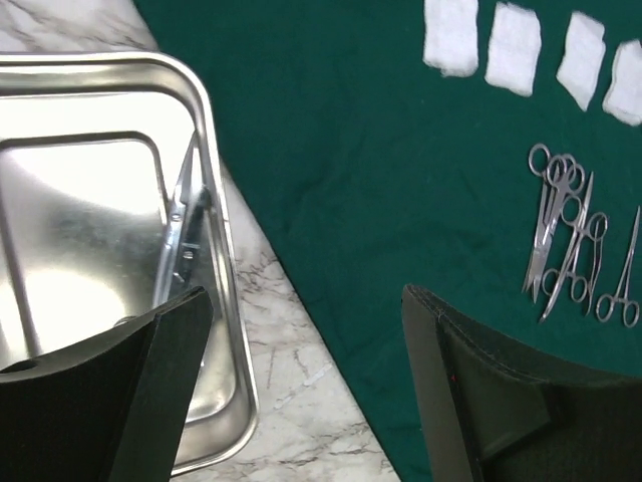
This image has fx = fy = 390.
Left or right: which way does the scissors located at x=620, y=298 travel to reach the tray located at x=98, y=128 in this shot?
Left
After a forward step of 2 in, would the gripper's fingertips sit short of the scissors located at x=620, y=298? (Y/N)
Y
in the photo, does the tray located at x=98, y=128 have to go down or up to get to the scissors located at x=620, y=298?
Down
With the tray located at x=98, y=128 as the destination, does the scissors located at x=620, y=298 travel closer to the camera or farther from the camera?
Closer
